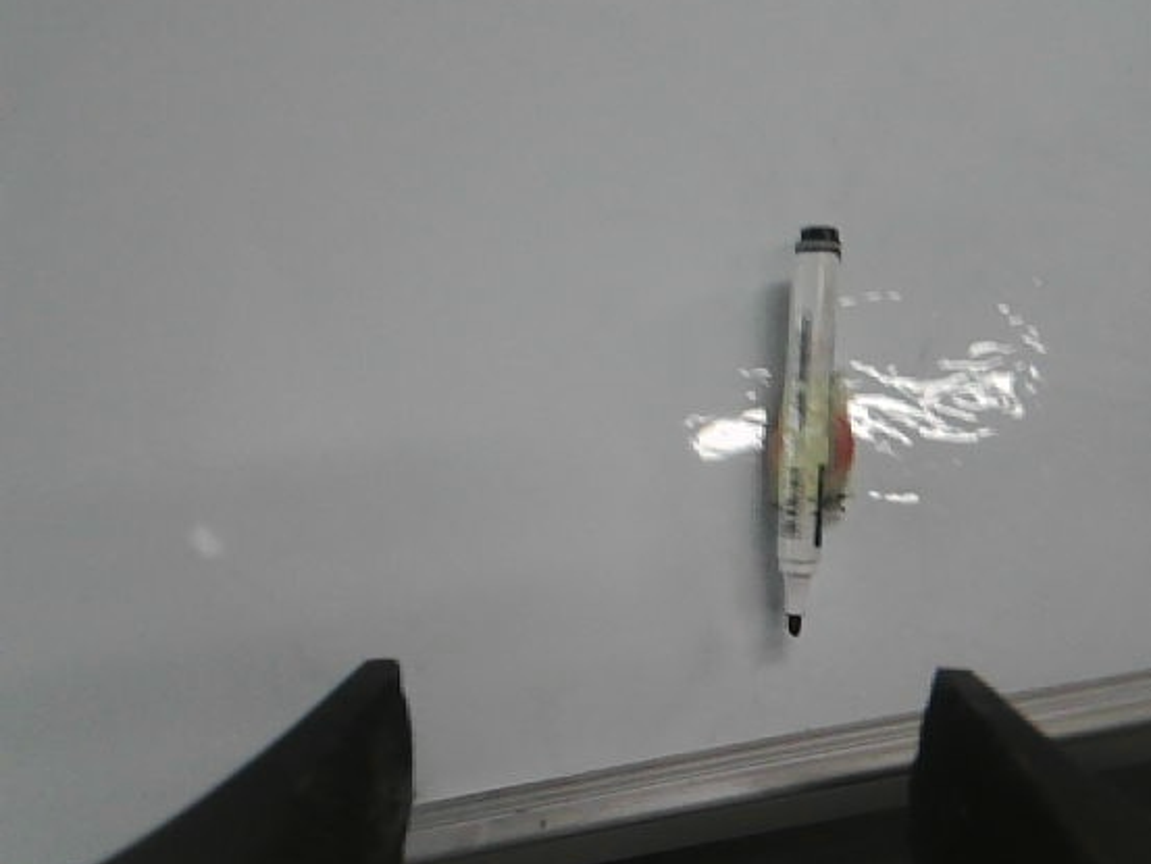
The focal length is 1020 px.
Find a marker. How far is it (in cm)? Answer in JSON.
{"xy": [812, 329], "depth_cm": 33.3}
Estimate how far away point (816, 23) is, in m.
0.359
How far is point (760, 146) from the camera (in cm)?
35.7
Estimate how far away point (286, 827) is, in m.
0.079
